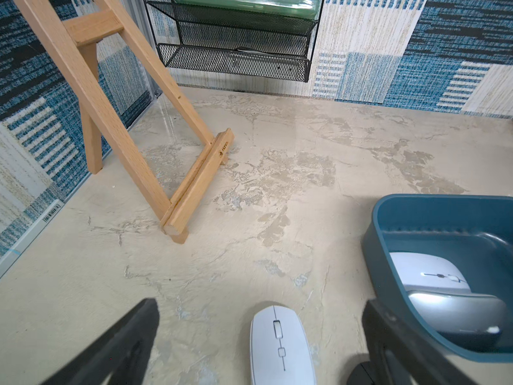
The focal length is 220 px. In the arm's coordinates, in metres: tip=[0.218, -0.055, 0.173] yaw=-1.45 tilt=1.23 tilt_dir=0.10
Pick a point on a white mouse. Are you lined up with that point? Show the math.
White mouse: pixel (280, 357)
Where the gripper would land if lowered vertically: (253, 357)
Error right in the image ≈ 0.024 m
Error up in the image ≈ 0.000 m
Image right, in the arm's axes = (cos(yaw), sin(yaw)) = (cos(-1.45), sin(-1.45)) = (0.121, -0.993)
Image up, in the arm's axes = (-sin(yaw), cos(yaw)) = (0.993, 0.121)
Move = error right · image right + error up · image up = 0.024 · (0.121, -0.993) + 0.000 · (0.993, 0.121) = (0.003, -0.024) m
New position = tip + move = (0.218, -0.055) + (0.003, -0.024) = (0.221, -0.079) m
Length of the move = √(0.003² + (-0.024)²) = 0.024 m
Lined up (within 0.02 m)? 0.024 ≥ 0.02, so no
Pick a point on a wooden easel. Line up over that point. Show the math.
Wooden easel: pixel (69, 39)
Where the gripper would land if lowered vertically: (253, 357)
Error right in the image ≈ -0.172 m
Error up in the image ≈ 0.187 m
Image right, in the arm's axes = (cos(yaw), sin(yaw)) = (cos(-1.45), sin(-1.45)) = (0.121, -0.993)
Image up, in the arm's axes = (-sin(yaw), cos(yaw)) = (0.993, 0.121)
Move = error right · image right + error up · image up = -0.172 · (0.121, -0.993) + 0.187 · (0.993, 0.121) = (0.165, 0.193) m
New position = tip + move = (0.218, -0.055) + (0.165, 0.193) = (0.383, 0.138) m
Length of the move = √(0.165² + 0.193²) = 0.254 m
Lined up before the move (within 0.02 m)? 0.254 ≥ 0.02, so no
